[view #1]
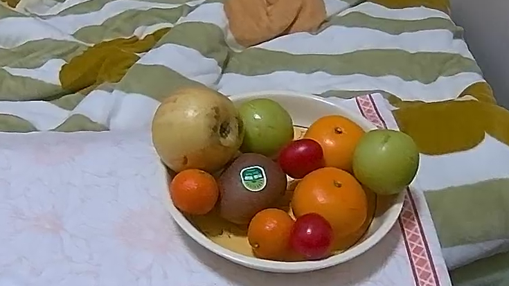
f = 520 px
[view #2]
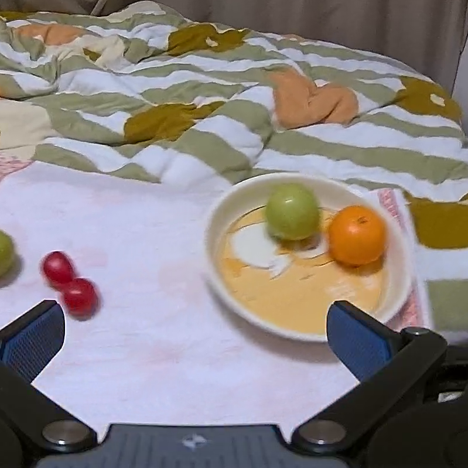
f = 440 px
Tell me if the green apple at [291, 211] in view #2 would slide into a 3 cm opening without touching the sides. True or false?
false
